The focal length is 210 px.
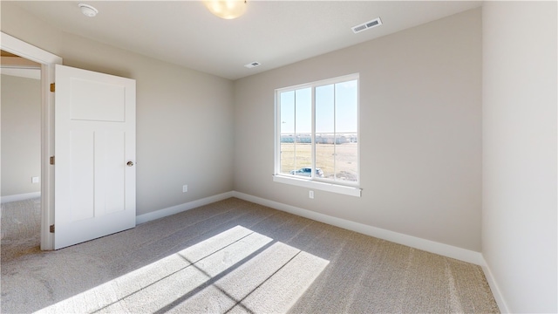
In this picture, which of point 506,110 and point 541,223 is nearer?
point 541,223

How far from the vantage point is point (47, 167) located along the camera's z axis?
7.97 ft

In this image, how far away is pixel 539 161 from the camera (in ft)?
3.66

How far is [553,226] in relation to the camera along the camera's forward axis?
3.24 ft

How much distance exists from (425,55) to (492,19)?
0.60m

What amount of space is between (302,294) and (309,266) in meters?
0.41

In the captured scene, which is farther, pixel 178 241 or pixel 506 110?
pixel 178 241

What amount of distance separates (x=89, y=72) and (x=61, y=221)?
1.83 meters

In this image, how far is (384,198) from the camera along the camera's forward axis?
2.72m

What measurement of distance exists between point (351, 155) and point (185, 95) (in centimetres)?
307

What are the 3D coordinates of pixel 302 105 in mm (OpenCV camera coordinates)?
(419, -892, 3648)

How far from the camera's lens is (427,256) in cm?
231

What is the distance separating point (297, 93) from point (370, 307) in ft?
10.3

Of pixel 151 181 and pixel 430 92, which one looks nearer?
pixel 430 92

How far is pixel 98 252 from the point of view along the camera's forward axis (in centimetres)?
239

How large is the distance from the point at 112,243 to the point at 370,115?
3.69 metres

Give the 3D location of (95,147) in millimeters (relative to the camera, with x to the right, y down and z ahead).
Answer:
(-2372, -118, 2697)

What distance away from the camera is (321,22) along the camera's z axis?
235 centimetres

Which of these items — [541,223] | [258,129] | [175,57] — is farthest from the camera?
[258,129]

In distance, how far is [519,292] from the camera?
4.38ft

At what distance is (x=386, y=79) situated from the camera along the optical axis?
2646 millimetres

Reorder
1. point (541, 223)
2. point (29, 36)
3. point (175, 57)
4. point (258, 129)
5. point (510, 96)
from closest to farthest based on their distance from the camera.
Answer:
point (541, 223)
point (510, 96)
point (29, 36)
point (175, 57)
point (258, 129)

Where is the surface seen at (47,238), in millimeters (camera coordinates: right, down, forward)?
(-2695, 949, 2430)
